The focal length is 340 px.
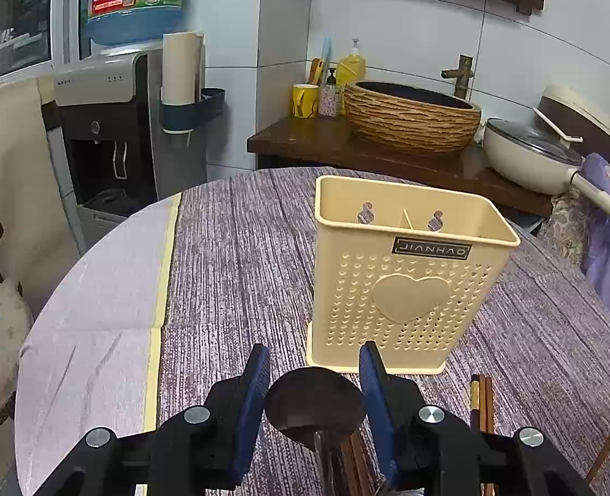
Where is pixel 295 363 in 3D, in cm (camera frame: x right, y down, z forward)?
(-0.9, 10.3, 28.9)

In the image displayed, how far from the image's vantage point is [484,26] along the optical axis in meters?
0.822

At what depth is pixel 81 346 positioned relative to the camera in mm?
273

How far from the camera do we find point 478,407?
0.246 meters

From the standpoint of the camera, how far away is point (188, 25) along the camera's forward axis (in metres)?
0.740

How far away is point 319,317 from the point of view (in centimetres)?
24.7

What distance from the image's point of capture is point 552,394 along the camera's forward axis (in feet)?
0.833

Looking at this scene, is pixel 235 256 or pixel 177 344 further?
pixel 235 256

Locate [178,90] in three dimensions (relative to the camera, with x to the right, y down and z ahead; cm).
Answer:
(-27.3, -34.2, 63.4)

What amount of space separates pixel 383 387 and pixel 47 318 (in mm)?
379

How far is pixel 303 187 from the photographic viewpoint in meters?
0.579

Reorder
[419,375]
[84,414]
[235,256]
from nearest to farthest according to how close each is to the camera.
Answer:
1. [84,414]
2. [419,375]
3. [235,256]

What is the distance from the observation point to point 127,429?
0.708 ft

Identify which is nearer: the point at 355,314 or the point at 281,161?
the point at 355,314

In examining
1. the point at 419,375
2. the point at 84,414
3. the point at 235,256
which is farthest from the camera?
the point at 235,256

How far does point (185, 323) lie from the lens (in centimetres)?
31.6

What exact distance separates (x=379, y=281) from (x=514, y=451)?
0.165 m

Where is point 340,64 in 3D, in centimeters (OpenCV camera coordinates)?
(11.1, -60.6, 99.4)

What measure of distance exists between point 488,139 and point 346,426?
2.728ft

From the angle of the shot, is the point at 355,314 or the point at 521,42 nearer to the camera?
the point at 355,314

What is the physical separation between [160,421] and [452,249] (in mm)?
253

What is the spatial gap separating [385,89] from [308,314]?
2.845 feet

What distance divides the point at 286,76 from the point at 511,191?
72.6cm
